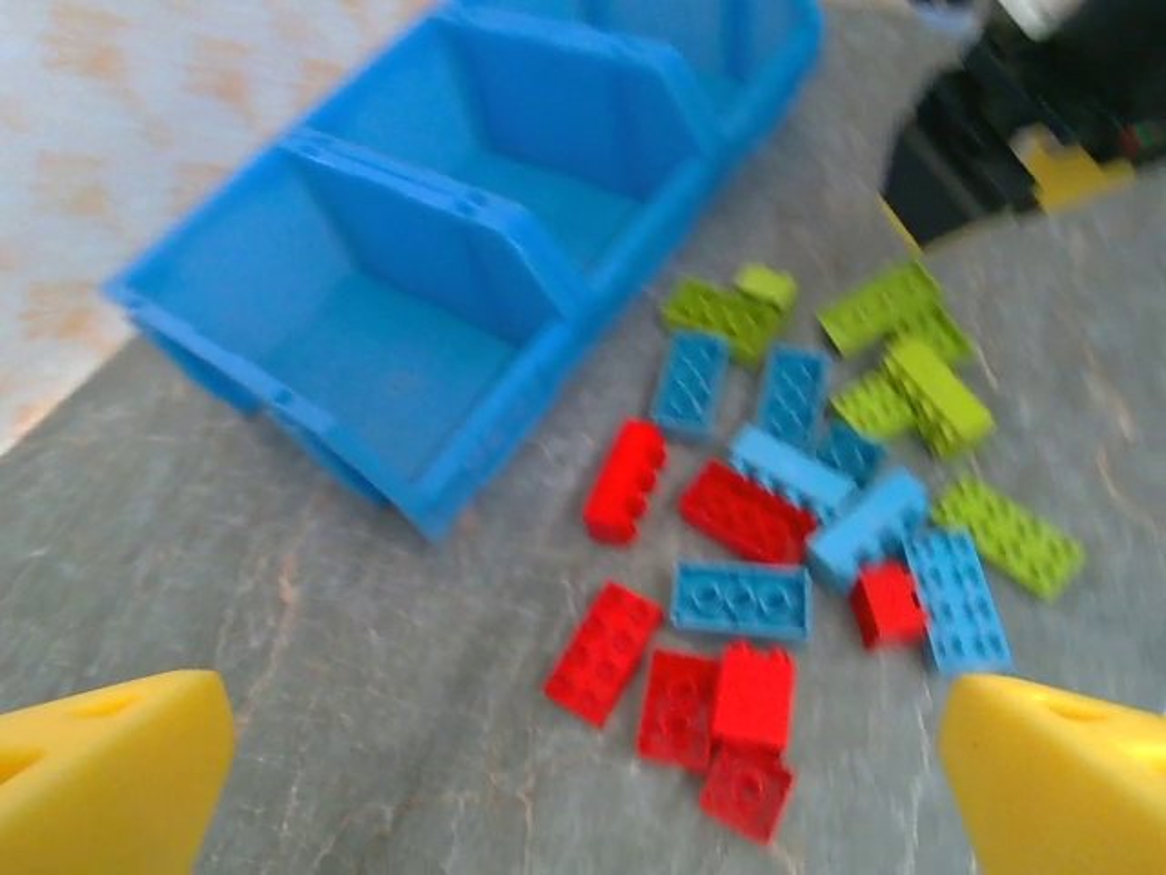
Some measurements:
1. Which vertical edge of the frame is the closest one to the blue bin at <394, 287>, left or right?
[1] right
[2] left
[2]
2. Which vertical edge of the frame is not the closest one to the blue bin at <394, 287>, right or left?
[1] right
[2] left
[1]
